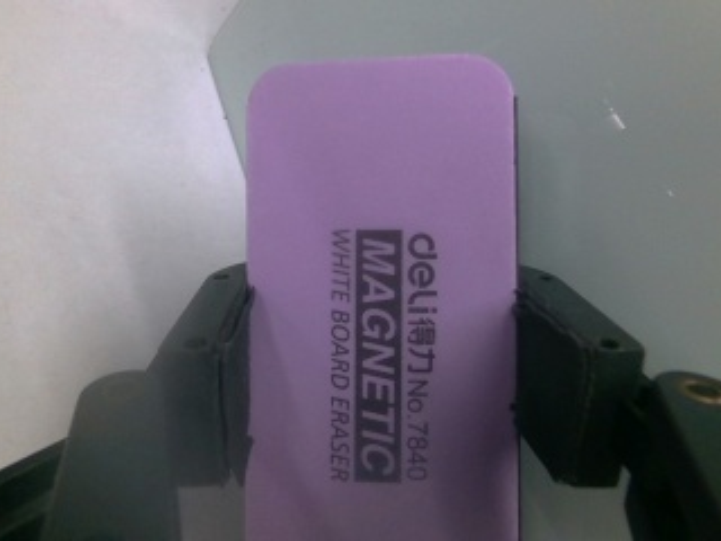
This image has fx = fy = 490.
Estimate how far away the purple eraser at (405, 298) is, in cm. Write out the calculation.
Real span ≈ 4.1 cm
Edge pixels: (257, 298), (512, 298)
Span in pixels = 512 − 257 = 255 px
Depth = focal length × real span ÷ span in pixels = 490 × 4.1 ÷ 255 = 7.9 cm
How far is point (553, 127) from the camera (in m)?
0.102
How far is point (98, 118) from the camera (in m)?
0.164
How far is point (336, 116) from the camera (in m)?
0.083
